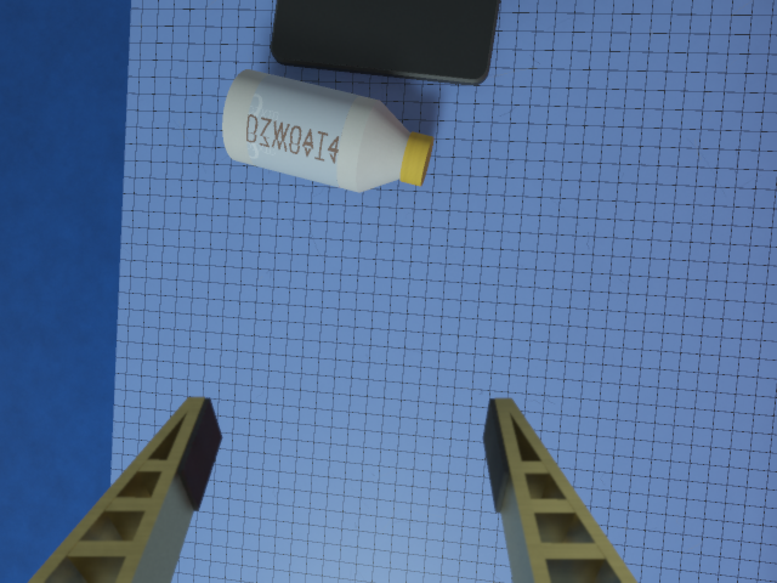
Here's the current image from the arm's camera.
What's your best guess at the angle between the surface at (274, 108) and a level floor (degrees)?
6°
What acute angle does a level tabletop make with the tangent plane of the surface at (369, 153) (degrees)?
37°
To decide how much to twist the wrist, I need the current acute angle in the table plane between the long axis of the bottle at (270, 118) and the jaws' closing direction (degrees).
15°
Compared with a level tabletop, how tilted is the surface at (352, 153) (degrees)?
23°
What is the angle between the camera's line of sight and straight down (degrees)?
7°
